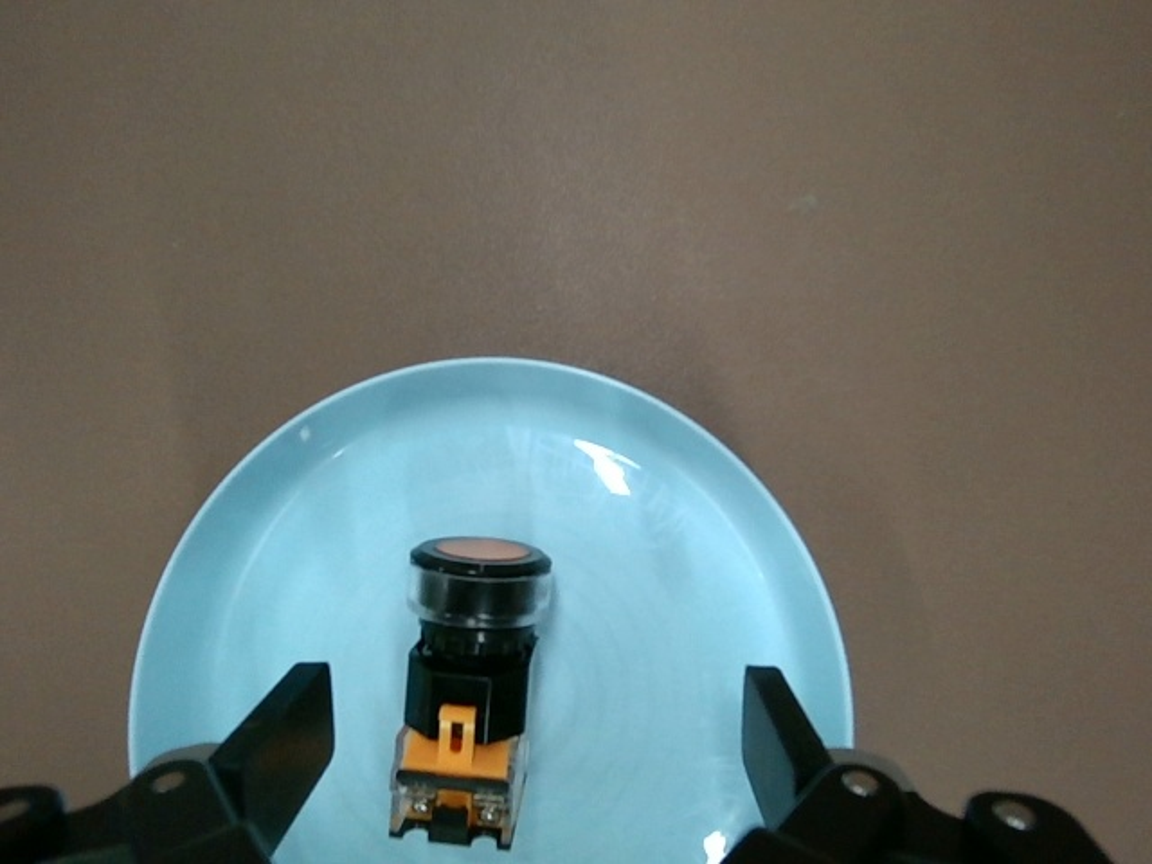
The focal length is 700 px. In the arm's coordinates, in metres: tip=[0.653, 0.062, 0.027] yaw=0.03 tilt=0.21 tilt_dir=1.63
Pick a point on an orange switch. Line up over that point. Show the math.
Orange switch: pixel (470, 684)
Going straight down, the gripper lands at: (545, 676)
Gap right in the image ≈ -0.016 m
Gap up in the image ≈ 0.005 m
Image right, in the arm's axes = (cos(yaw), sin(yaw)) = (cos(0.03), sin(0.03)) = (1.000, 0.030)
Image up, in the arm's axes = (-sin(yaw), cos(yaw)) = (-0.030, 1.000)
Move = gap right · image right + gap up · image up = -0.016 · (1.000, 0.030) + 0.005 · (-0.030, 1.000) = (-0.016, 0.005) m
Goal = tip + move = (0.653, 0.062) + (-0.016, 0.005) = (0.637, 0.067) m
Distance to move = √((-0.016)² + 0.005²) = 0.017 m
Already lined up (within 0.02 m)? 0.017 < 0.02, so yes
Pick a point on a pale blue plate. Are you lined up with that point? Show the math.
Pale blue plate: pixel (326, 542)
Going straight down, the gripper lands at: (545, 676)
Gap right in the image ≈ -0.063 m
Gap up in the image ≈ 0.038 m
Image right, in the arm's axes = (cos(yaw), sin(yaw)) = (cos(0.03), sin(0.03)) = (1.000, 0.030)
Image up, in the arm's axes = (-sin(yaw), cos(yaw)) = (-0.030, 1.000)
Move = gap right · image right + gap up · image up = -0.063 · (1.000, 0.030) + 0.038 · (-0.030, 1.000) = (-0.064, 0.036) m
Goal = tip + move = (0.653, 0.062) + (-0.064, 0.036) = (0.589, 0.098) m
Distance to move = √((-0.064)² + 0.036²) = 0.073 m
Lined up (within 0.02 m)? 0.073 ≥ 0.02, so no
